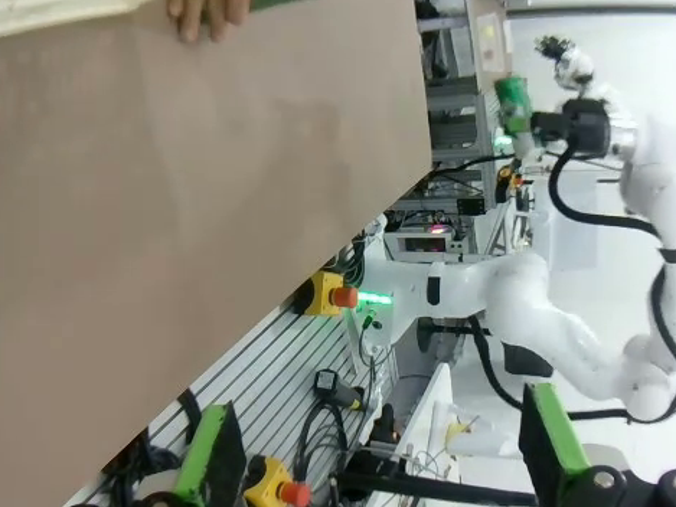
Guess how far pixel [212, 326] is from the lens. Its depth is about 51.4 cm.
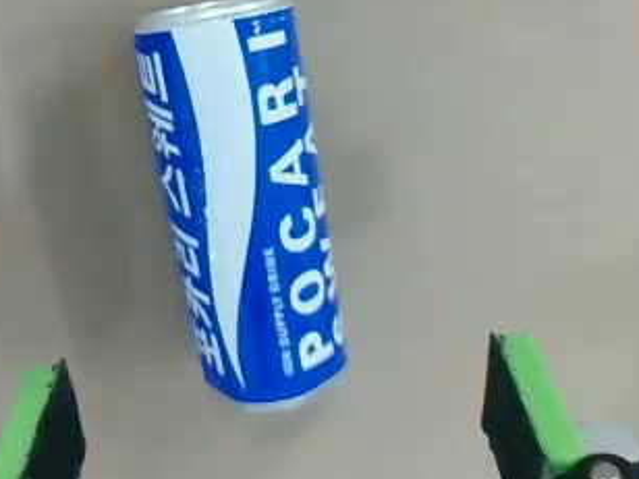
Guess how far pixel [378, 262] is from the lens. Its depth is about 30.2 cm.
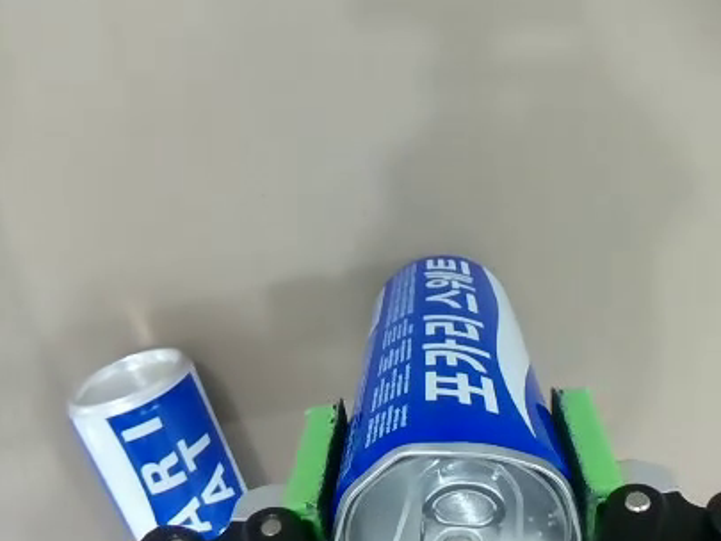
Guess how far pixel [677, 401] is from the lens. Its depth is about 24.7 cm.
